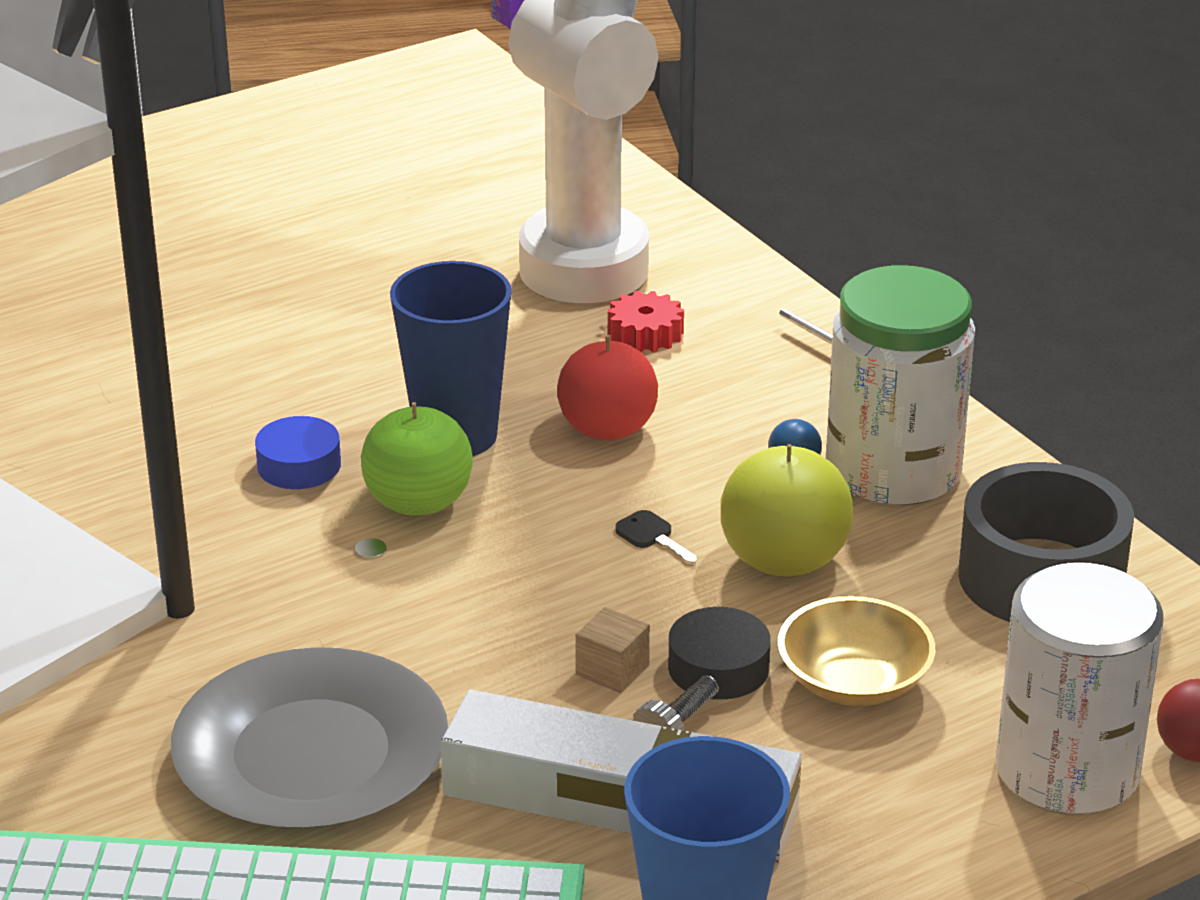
1. Which is farther from the spot the photo was taken from, the bowl near (856,649) or the gear near (646,321)?
the gear
2. Which is farther from the spot the photo was taken from, the spot at pixel (903,17) or the cup near (454,342)?
the spot at pixel (903,17)
3. Which is farther from the spot the photo was taken from, the spot at pixel (860,454) or the spot at pixel (971,122)?
the spot at pixel (971,122)
4. Which is farther from the spot the photo was taken from, the spot at pixel (787,476) or the spot at pixel (182,886)?
the spot at pixel (787,476)
5. Measure the cap near (720,650) to the gear near (646,321), straight line. Round it.
34 centimeters
6. Find the depth of the cap near (720,650). Round it.
144 centimeters
7. Camera distance of the spot at pixel (161,864)? Round it.
131 centimeters
